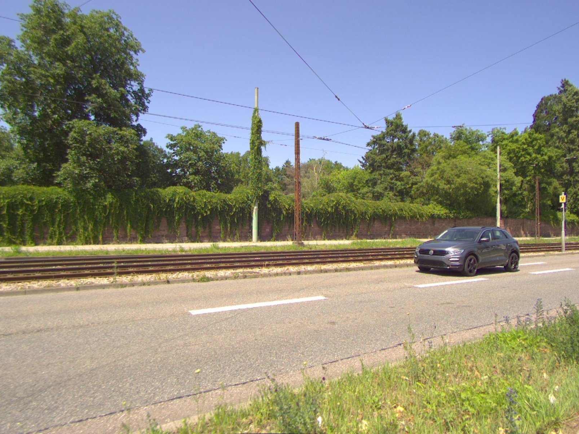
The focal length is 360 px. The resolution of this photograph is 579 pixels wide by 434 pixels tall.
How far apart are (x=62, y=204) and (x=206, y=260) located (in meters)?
10.6

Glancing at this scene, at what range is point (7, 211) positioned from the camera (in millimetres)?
17017

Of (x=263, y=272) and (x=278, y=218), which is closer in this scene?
(x=263, y=272)

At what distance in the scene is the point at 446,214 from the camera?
38027 mm

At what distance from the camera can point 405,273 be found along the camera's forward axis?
10981 millimetres

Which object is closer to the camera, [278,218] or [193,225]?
[193,225]

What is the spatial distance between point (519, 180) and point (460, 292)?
52.7 metres

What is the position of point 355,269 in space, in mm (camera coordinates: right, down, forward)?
(2152, 1662, 11704)

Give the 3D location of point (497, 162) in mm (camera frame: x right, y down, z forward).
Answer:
(24933, -6283, 44036)

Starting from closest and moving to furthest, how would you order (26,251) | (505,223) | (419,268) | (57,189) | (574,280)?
(574,280), (419,268), (26,251), (57,189), (505,223)

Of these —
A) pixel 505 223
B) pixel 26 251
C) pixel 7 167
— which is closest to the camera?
pixel 26 251

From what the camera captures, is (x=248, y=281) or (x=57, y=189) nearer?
(x=248, y=281)

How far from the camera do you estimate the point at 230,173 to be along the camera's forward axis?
27095 mm

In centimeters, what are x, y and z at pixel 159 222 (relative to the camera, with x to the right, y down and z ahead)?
(-796, 34, 2149)

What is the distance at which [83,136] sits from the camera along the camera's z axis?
2054cm

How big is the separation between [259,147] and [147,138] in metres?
50.5

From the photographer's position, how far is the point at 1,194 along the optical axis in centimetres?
1684

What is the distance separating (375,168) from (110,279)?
53.7m

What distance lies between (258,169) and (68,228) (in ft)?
39.4

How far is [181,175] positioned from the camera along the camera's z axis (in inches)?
1029

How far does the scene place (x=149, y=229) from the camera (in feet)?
69.2

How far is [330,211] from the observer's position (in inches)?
1135

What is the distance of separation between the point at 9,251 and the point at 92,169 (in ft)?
23.5
